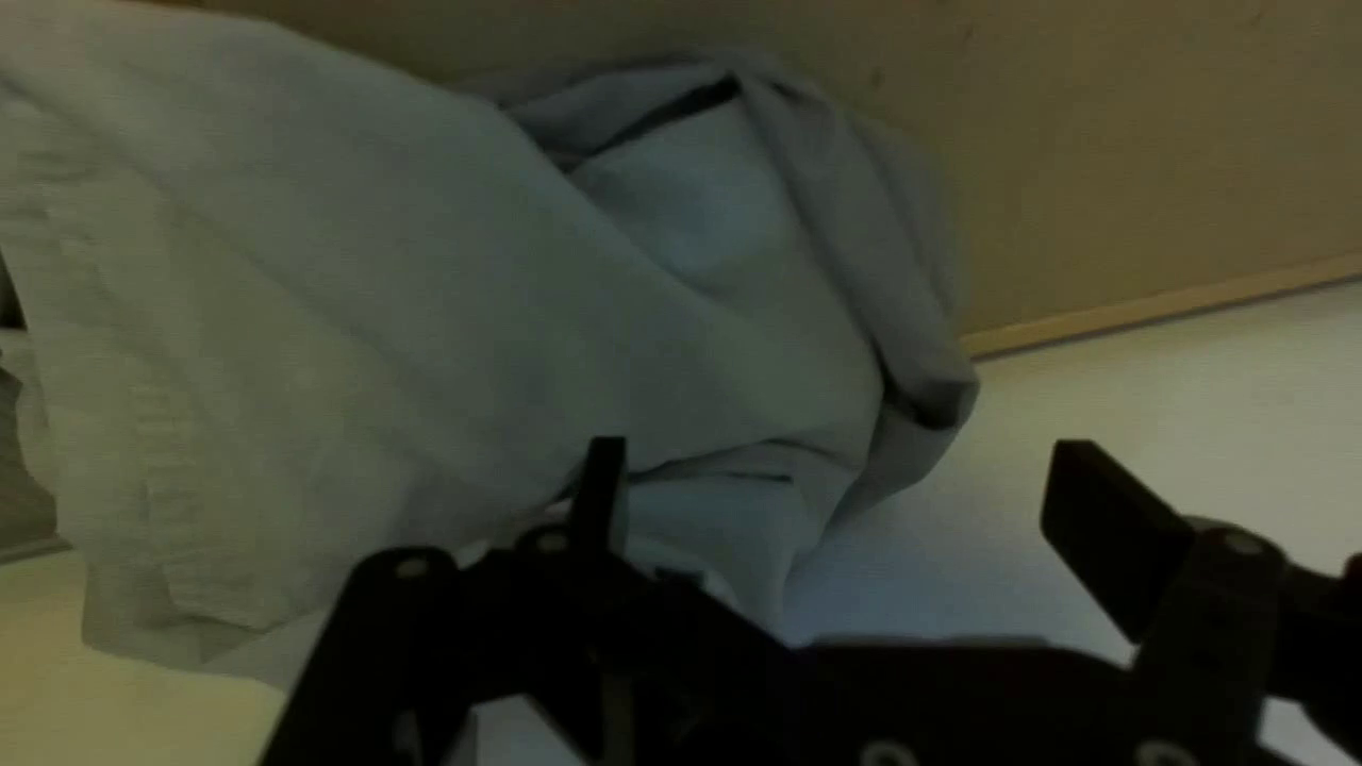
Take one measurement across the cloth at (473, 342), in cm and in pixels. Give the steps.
Real size ≈ 31.1 cm
Endpoints: (32, 342), (954, 342)
Size in pixels = 954 - 32 = 922 px
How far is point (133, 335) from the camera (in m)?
0.251
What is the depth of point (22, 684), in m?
0.410
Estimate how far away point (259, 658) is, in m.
0.307
